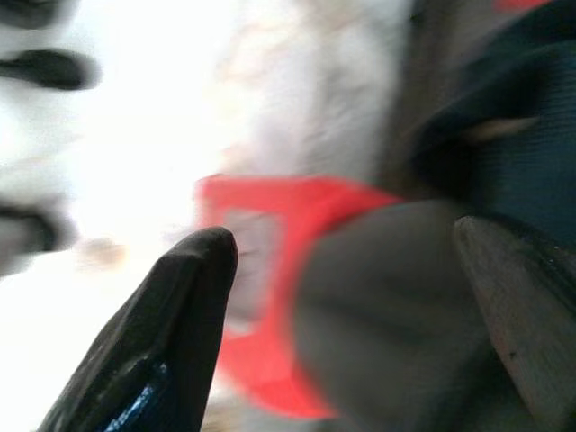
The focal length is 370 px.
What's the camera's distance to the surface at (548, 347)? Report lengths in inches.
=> 2.6
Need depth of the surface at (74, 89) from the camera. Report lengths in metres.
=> 0.660
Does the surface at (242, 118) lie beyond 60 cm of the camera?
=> Yes
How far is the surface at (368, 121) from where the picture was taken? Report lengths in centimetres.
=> 94.2
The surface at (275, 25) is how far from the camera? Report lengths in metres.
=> 0.842
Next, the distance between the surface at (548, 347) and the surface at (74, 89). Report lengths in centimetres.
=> 77.9
